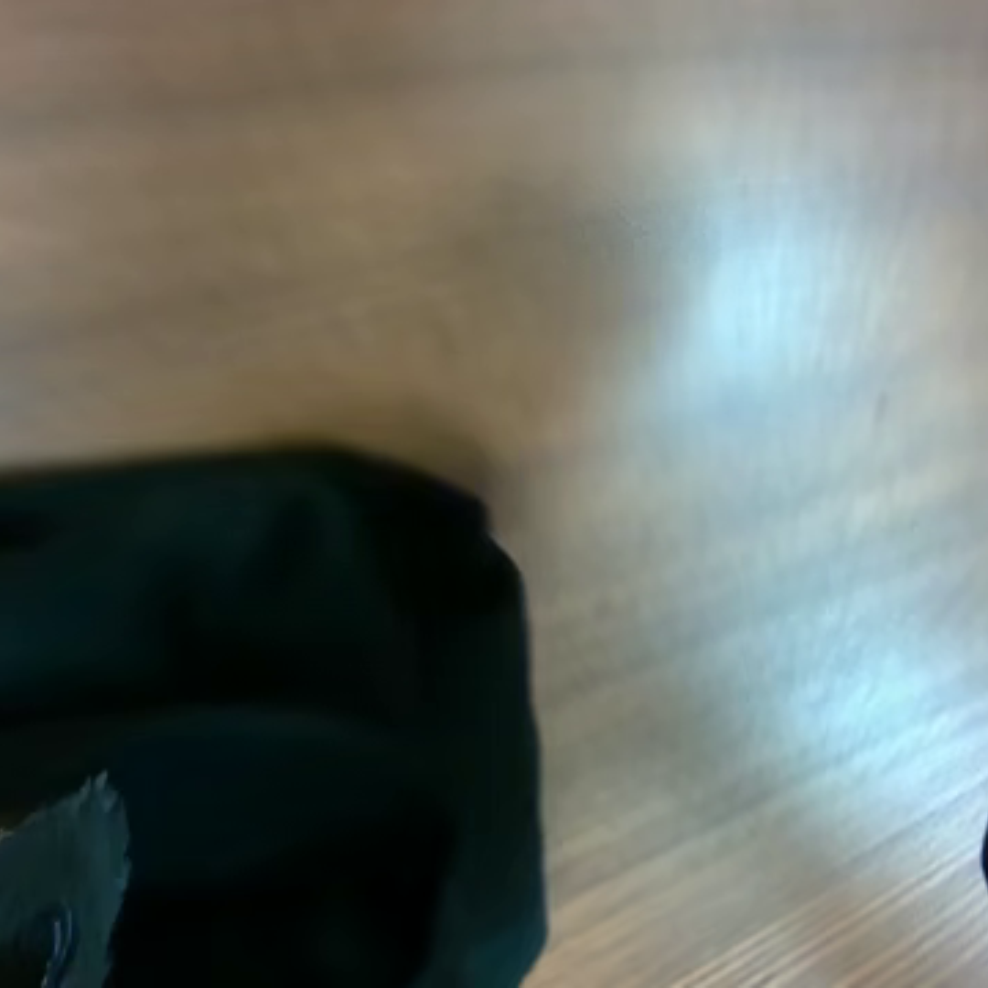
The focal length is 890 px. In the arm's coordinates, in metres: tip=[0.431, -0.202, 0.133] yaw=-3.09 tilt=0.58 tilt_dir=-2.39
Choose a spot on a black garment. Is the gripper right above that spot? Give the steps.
Black garment: at (218, 629)
Spot straight below the gripper: (309, 582)
Offset right in the picture ~ -0.021 m
Offset up in the picture ~ -0.009 m
Picture right, in the arm's axes = (cos(yaw), sin(yaw)) = (cos(-3.09), sin(-3.09)) = (-0.999, -0.052)
Picture up, in the arm's axes = (-sin(yaw), cos(yaw)) = (0.052, -0.999)
Move = offset right * picture right + offset up * picture up = -0.021 * (-0.999, -0.052) + (-0.009) * (0.052, -0.999) = (0.021, 0.010) m
Target = tip + move = (0.431, -0.202) + (0.021, 0.010) = (0.452, -0.192) m
Distance to move = sqrt(0.021**2 + 0.010**2) = 0.023 m
Lined up (within 0.02 m)? 0.023 >= 0.02, so no
